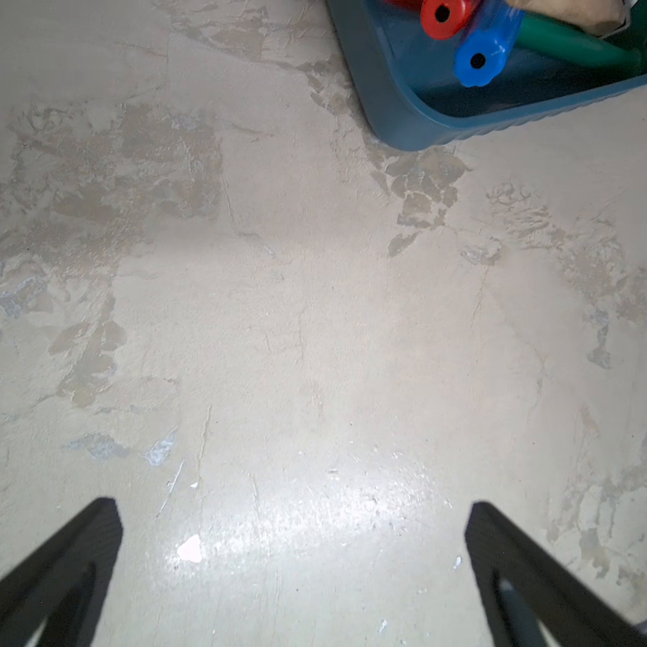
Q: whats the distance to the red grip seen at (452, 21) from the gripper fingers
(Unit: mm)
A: 235
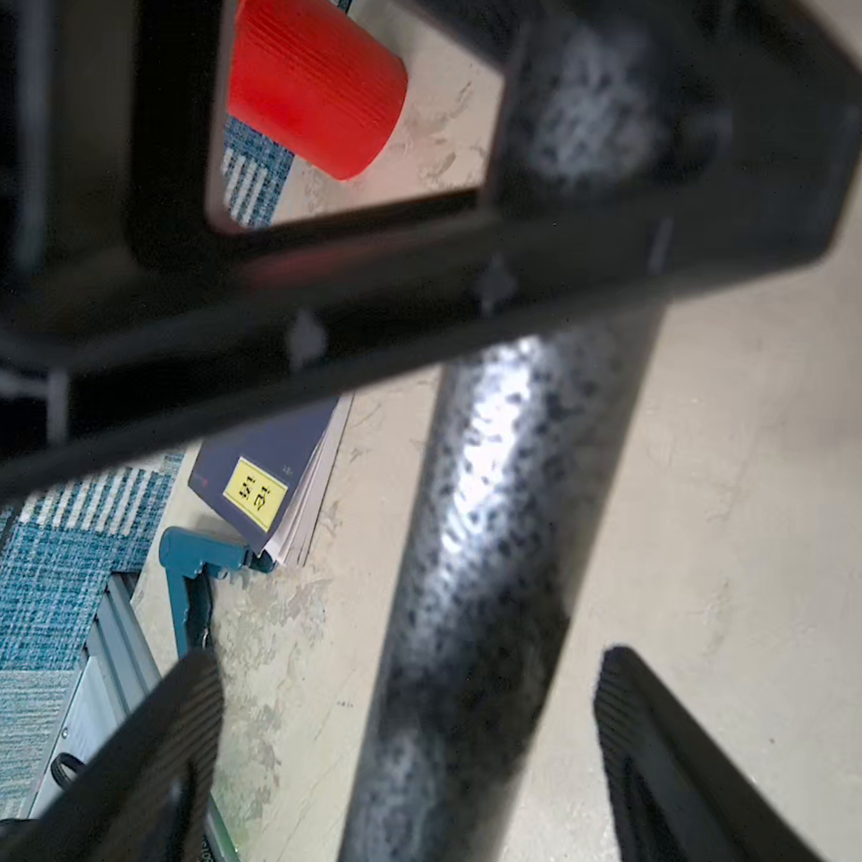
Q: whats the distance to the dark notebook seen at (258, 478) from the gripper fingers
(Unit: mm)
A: 368
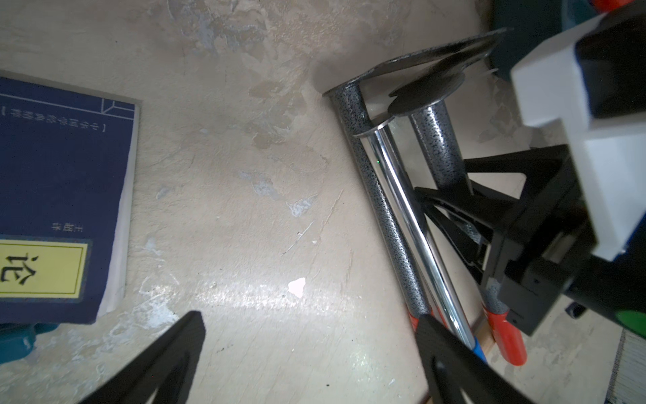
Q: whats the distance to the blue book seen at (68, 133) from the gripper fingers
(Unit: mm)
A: 176
